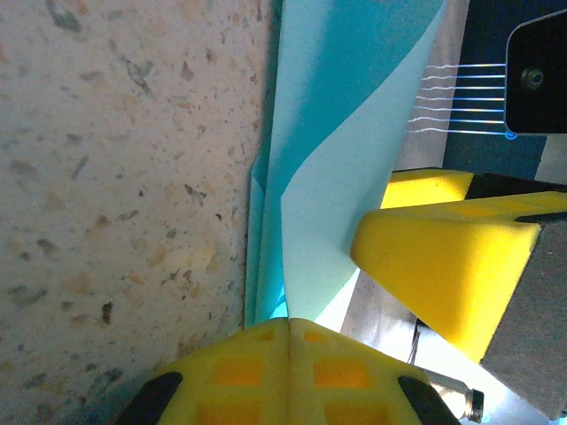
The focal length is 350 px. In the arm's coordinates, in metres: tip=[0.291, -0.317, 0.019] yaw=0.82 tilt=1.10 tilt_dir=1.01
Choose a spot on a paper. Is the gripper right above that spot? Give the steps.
Paper: pixel (345, 133)
Spot straight below the gripper: (255, 327)
Gap right in the image ≈ 0.028 m
Gap up in the image ≈ 0.052 m
Image right, in the arm's axes = (cos(yaw), sin(yaw)) = (cos(0.82), sin(0.82)) = (0.682, 0.731)
Image up, in the arm's axes = (-sin(yaw), cos(yaw)) = (-0.731, 0.682)
Move = gap right × image right + gap up × image up = 0.028 × (0.682, 0.731) + 0.052 × (-0.731, 0.682) = (-0.019, 0.056) m
Goal = tip + move = (0.291, -0.317) + (-0.019, 0.056) = (0.272, -0.261) m
Distance to move = √((-0.019)² + 0.056²) = 0.059 m
Lined up (within 0.02 m)? 0.059 ≥ 0.02, so no
